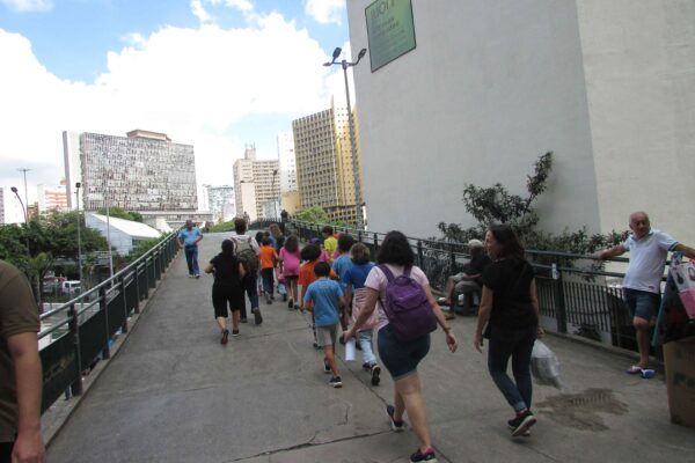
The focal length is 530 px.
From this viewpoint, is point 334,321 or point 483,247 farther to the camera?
point 483,247

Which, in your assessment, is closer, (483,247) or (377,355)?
(377,355)

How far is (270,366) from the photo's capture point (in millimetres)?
7098

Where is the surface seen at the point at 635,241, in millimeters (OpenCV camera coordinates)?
(3130, 107, 5801)

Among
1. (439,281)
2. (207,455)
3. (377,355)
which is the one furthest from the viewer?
(439,281)

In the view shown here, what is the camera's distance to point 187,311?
11359mm

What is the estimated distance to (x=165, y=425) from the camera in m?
5.20

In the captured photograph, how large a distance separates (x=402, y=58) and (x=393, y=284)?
54.1 ft

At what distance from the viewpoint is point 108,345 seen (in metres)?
7.97

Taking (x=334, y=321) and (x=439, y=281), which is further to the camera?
(x=439, y=281)

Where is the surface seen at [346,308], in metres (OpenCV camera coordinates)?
(-0.01, 0.97, 6.75)

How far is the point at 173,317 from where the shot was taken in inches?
428

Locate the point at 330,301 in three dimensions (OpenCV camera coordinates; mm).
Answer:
(-205, 856, 6512)

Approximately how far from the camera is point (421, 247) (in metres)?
12.5

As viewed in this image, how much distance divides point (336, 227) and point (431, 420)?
61.5 feet

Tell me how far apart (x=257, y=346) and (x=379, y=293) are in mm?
4524

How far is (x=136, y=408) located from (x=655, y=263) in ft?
18.9

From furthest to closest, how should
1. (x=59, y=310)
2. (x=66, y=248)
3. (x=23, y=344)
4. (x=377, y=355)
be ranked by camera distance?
(x=66, y=248)
(x=377, y=355)
(x=59, y=310)
(x=23, y=344)

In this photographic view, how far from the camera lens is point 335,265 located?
7254 mm

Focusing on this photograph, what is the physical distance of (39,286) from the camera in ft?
154

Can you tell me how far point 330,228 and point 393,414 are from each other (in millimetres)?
6822

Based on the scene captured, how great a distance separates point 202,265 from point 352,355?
15.0m

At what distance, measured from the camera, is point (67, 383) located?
5.92m
